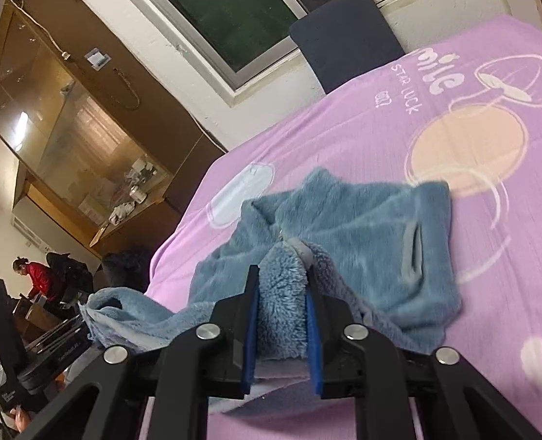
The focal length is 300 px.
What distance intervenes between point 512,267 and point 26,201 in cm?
504.8

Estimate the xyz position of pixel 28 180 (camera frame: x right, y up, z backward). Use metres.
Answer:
(-3.456, 0.489, -3.189)

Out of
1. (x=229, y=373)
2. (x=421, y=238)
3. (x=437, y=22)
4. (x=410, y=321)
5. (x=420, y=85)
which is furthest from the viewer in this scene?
(x=437, y=22)

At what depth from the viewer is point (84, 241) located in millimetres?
3779

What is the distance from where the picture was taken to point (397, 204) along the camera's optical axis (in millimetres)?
268

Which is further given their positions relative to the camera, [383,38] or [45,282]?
[45,282]

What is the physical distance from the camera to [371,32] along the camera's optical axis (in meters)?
0.97

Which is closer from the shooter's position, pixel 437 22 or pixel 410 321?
pixel 410 321

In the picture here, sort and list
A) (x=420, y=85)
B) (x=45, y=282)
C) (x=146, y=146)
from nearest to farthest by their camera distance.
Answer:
1. (x=420, y=85)
2. (x=146, y=146)
3. (x=45, y=282)

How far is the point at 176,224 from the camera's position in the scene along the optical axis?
4.524 ft

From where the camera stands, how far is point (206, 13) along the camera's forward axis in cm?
123.1

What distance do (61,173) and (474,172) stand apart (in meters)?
2.21

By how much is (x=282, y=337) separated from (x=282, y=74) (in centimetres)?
138.3

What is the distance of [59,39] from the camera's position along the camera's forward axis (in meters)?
0.94

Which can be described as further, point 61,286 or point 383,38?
point 61,286

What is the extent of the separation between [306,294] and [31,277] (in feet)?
12.39

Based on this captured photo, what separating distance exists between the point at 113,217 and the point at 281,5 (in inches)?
56.76

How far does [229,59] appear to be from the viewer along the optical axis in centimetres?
141.5

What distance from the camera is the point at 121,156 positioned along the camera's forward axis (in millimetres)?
1817

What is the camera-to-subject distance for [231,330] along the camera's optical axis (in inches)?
3.38

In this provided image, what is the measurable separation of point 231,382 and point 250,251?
32.0 cm

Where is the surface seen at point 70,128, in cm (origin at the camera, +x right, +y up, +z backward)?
(-114.4, 49.6, -135.5)

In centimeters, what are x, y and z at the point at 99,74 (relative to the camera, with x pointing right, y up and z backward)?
(-81.4, 66.7, -110.9)
